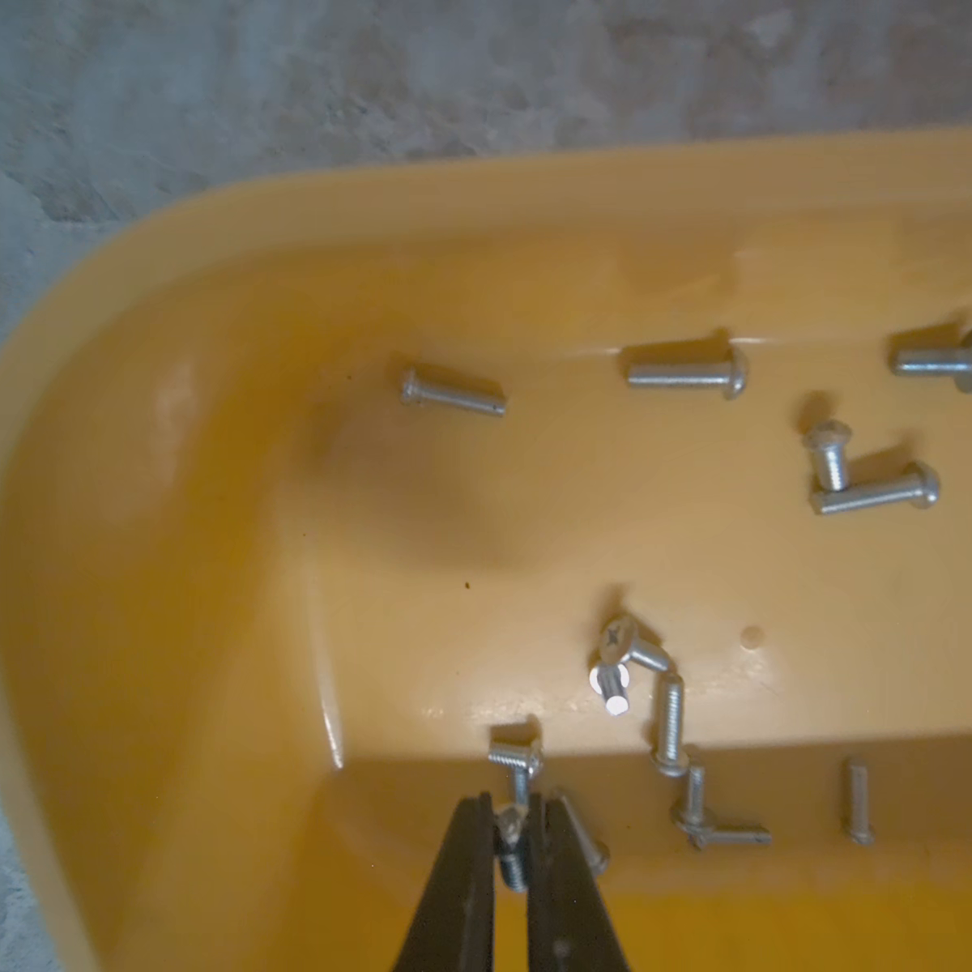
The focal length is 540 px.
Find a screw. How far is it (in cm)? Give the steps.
Pixel: (422, 390)
Edges: (402, 384), (504, 398)
Size in the image = sqrt((504 - 402)^2 + (398 - 384)^2) = 103 px
Physical size: about 2.0 cm
Depth = focal length * physical size / size in the image = 540 * 2.0 / 103 = 10.5 cm
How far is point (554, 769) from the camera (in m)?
0.14
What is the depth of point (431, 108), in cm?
10.2
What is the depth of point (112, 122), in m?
0.10
